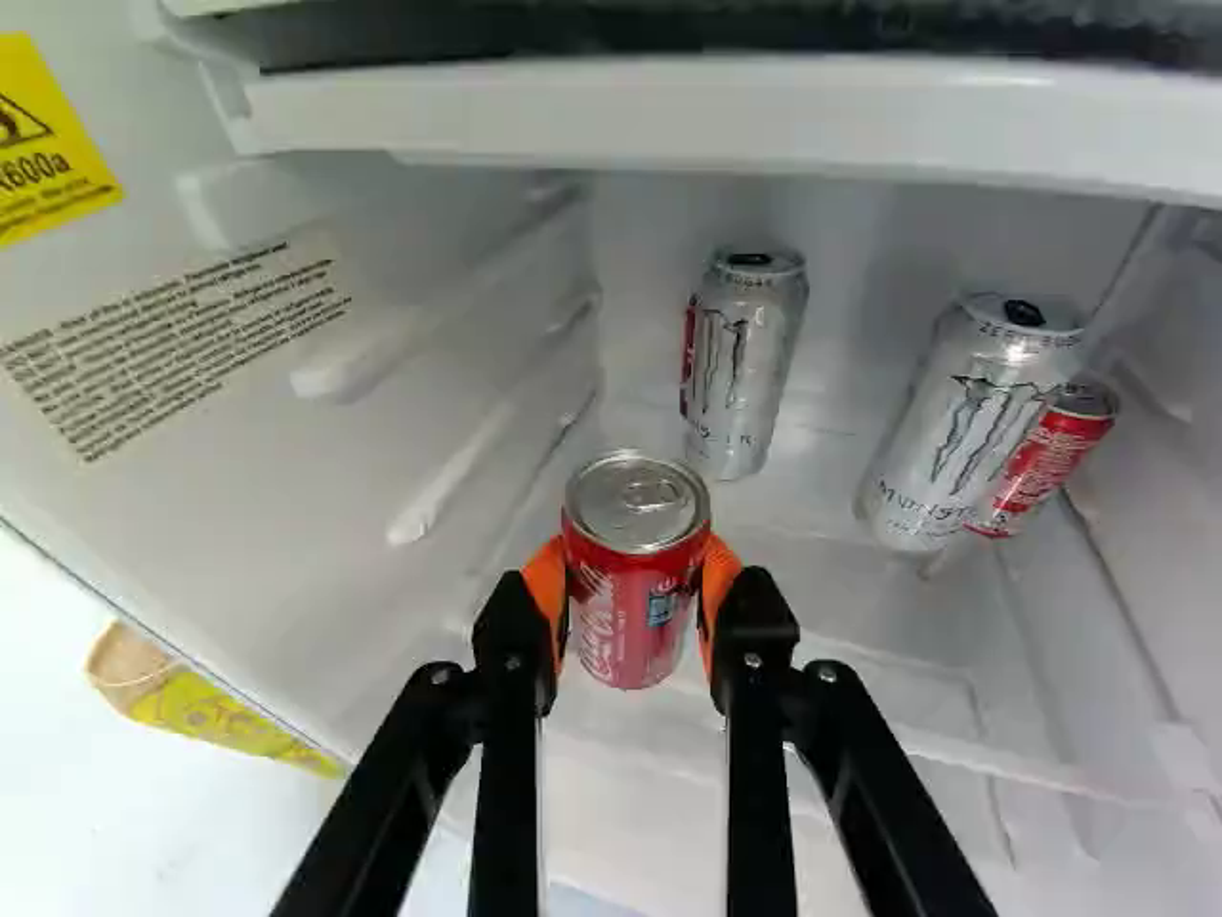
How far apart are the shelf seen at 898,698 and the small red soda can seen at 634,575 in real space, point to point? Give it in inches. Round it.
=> They're about 14 in apart.
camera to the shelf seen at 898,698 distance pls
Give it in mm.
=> 379 mm or so.
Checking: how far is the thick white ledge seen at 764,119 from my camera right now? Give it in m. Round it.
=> The thick white ledge seen at 764,119 sits about 0.09 m away.
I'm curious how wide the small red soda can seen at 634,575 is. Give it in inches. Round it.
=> Close to 2 in.
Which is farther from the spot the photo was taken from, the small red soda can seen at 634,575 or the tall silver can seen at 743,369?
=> The tall silver can is more distant.
